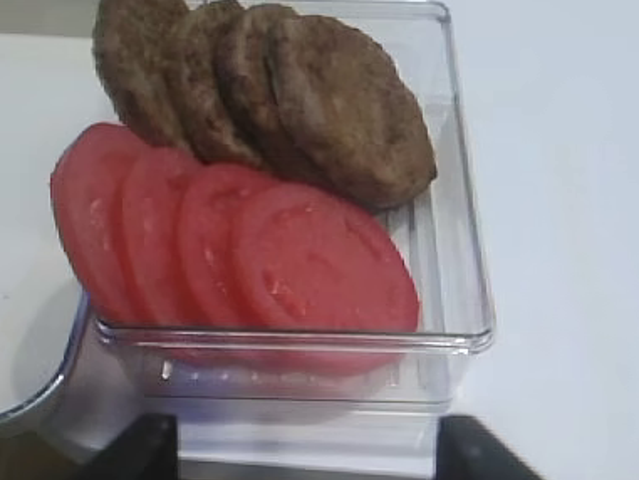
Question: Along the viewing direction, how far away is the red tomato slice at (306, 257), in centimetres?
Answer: 30.2

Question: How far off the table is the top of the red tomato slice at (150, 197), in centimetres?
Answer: 6.4

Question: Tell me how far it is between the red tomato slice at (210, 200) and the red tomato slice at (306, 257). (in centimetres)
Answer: 4.1

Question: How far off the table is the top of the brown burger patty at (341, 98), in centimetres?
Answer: 6.6

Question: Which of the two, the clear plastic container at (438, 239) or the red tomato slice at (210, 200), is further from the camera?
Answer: clear plastic container

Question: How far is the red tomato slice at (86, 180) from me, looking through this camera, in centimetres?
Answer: 26.5

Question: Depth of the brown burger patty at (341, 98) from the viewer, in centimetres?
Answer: 33.4

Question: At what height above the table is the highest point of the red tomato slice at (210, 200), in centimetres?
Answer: 5.2

